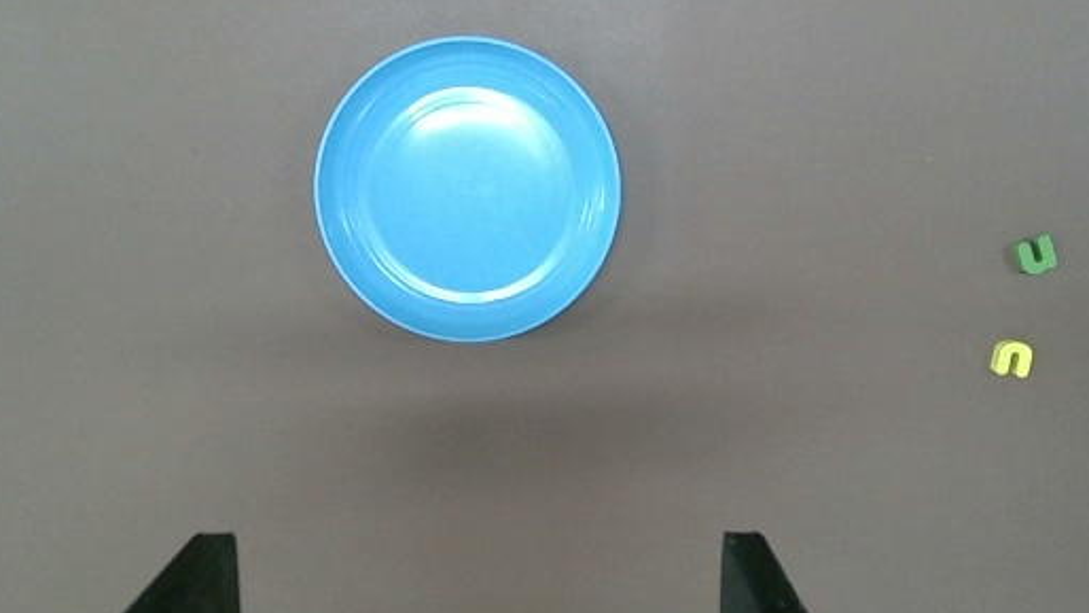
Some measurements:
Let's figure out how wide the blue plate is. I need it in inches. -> 7.8
